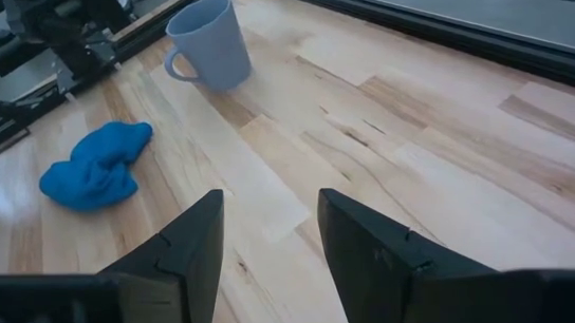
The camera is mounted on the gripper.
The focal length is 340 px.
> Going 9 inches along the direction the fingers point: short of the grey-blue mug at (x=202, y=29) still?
Yes.
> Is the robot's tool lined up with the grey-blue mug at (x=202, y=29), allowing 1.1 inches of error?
No.
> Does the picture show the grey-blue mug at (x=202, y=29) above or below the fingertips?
Above.
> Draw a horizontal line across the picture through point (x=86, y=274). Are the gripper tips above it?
Yes.
